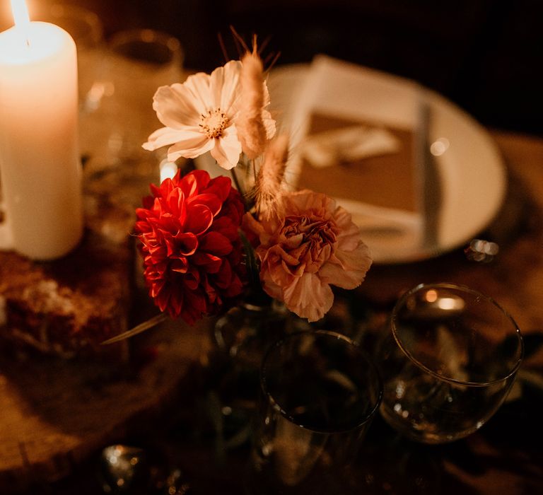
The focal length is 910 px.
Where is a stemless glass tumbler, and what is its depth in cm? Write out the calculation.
Pixel: (446, 361)
Edges: (418, 440), (473, 290)
Span in pixels = sqrt((473 - 418)**2 + (440 - 290)**2) = 160 px
Actual span ~ 10.7 cm
Distance from the camera = focal length * actual span / span in pixels = 910 * 10.7 / 160 = 60.9 cm
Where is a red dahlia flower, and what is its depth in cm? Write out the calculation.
Pixel: (191, 244)
Edges: (191, 172), (191, 323)
Span in pixels = 323 - 172 = 151 px
Actual span ~ 8.0 cm
Distance from the camera = focal length * actual span / span in pixels = 910 * 8.0 / 151 = 48.2 cm
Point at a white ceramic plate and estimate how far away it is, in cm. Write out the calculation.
Pixel: (401, 109)
Edges: (283, 66), (488, 221)
Span in pixels = sqrt((488 - 283)**2 + (221 - 66)**2) = 257 px
Actual span ~ 25.9 cm
Distance from the camera = focal length * actual span / span in pixels = 910 * 25.9 / 257 = 91.7 cm
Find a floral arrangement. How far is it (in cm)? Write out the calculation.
Pixel: (231, 219)
Edges: (187, 79), (310, 321)
Span in pixels = sqrt((310 - 187)**2 + (321 - 79)**2) = 271 px
Actual span ~ 14.5 cm
Distance from the camera = focal length * actual span / span in pixels = 910 * 14.5 / 271 = 48.7 cm
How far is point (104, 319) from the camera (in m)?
0.607
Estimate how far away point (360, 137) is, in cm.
89.8
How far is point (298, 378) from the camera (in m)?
0.639
